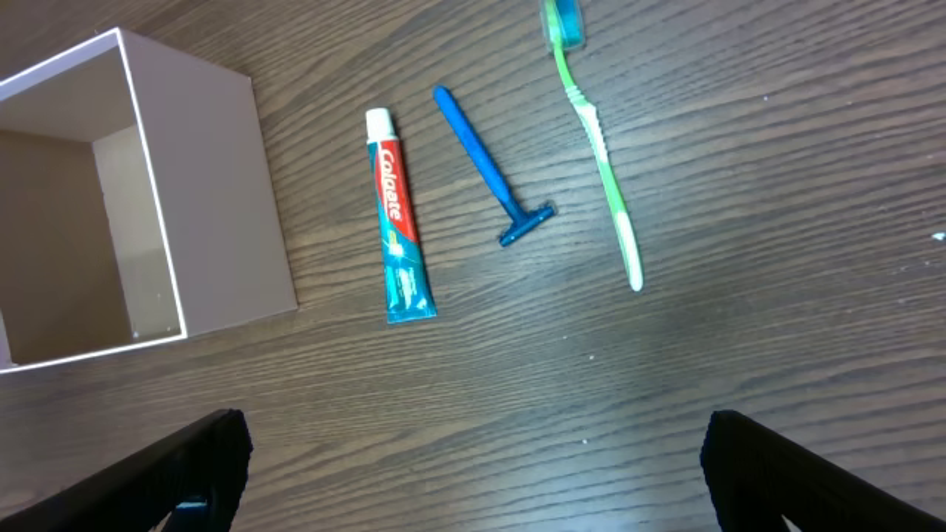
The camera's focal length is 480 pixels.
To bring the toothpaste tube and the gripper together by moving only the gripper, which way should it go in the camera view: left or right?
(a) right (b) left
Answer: b
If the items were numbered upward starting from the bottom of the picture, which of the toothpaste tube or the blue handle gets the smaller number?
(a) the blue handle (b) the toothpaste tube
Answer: b
